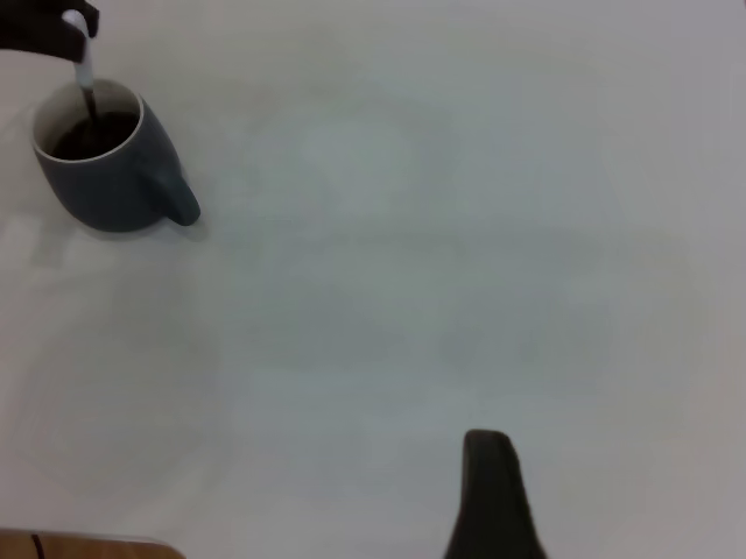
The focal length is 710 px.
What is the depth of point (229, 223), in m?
0.56
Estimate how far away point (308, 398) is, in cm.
48.7
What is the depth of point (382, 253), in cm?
54.3
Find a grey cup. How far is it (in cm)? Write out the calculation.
Location: (104, 175)
Opposite edges: (55, 191), (167, 135)
Span in pixels = √((167 - 55)² + (191 - 135)²) = 125 px
Actual span ≈ 9.0 cm
Depth = focal length × actual span / span in pixels = 710 × 9.0 / 125 = 51.1 cm
